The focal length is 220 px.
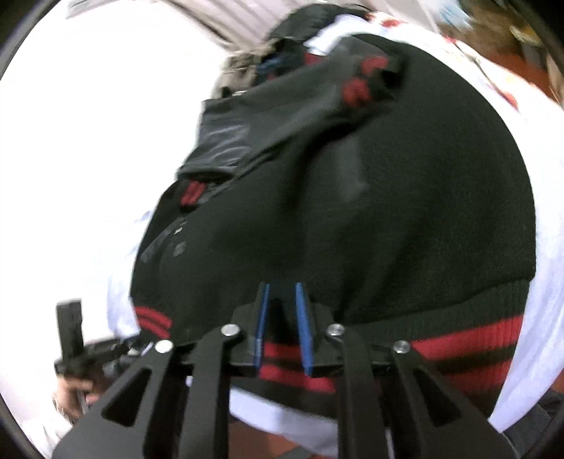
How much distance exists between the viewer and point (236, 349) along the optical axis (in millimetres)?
73

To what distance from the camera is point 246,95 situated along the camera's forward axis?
0.384 metres

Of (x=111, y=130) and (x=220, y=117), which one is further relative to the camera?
(x=111, y=130)

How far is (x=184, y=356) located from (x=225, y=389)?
2.3 centimetres

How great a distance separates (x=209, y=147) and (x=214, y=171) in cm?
8.0

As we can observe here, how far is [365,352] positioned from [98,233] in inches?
34.62

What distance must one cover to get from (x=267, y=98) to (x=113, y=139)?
774 millimetres

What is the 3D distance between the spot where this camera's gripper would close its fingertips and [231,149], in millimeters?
352

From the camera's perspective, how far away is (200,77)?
1041 mm

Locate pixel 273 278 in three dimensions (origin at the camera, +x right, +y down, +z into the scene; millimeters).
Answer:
(-6, 28, 149)

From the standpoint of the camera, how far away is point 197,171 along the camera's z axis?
0.392 metres

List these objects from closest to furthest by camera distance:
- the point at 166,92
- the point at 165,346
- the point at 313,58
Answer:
1. the point at 165,346
2. the point at 313,58
3. the point at 166,92

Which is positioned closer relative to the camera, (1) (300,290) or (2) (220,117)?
(1) (300,290)

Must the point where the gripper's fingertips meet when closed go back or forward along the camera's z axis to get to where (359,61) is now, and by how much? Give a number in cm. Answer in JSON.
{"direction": "forward", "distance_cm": 3.8}

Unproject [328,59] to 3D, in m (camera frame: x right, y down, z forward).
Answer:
(0.068, -0.263, 0.232)

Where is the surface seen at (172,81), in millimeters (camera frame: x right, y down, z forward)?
(-639, -905, 886)

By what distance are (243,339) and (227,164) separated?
14.32 inches

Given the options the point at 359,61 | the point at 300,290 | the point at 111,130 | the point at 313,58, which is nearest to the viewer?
the point at 300,290

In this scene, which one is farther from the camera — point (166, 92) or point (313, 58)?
point (166, 92)

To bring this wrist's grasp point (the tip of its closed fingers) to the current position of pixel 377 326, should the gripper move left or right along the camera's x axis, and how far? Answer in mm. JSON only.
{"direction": "right", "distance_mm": 52}

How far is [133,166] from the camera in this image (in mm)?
720

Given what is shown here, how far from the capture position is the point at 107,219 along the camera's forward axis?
0.617 m

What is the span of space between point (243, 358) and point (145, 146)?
103.2 centimetres

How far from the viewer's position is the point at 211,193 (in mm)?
374

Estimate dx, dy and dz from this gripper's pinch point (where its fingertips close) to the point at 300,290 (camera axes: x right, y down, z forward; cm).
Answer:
(0.9, -0.8, -1.6)

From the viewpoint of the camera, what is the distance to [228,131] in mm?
416

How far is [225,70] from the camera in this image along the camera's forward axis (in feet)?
1.823
